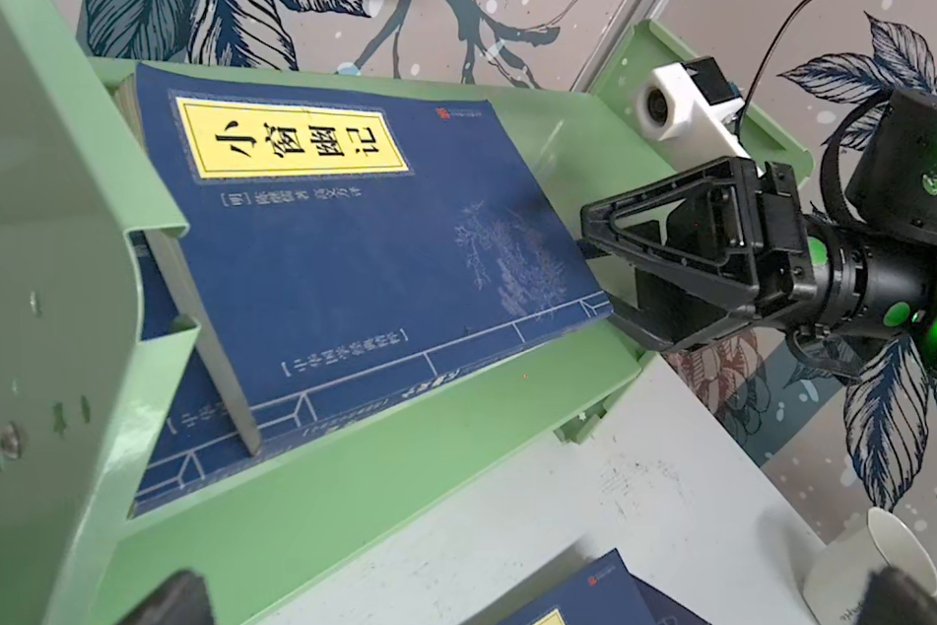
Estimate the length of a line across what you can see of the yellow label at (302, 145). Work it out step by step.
Actual size ≈ 8.9 cm
Edge pixels: (186, 137), (400, 152)
Size in the image = √((400 - 186)² + (152 - 137)²) = 215 px
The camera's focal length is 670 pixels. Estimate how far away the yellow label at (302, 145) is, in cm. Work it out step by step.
Depth = focal length × actual size / size in the image = 670 × 8.9 / 215 = 27.7 cm
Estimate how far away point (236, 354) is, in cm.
20.6
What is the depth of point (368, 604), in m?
0.466
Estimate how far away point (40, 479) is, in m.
0.164
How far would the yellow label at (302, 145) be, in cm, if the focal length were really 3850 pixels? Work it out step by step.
Depth = focal length × actual size / size in the image = 3850 × 8.9 / 215 = 159.4 cm
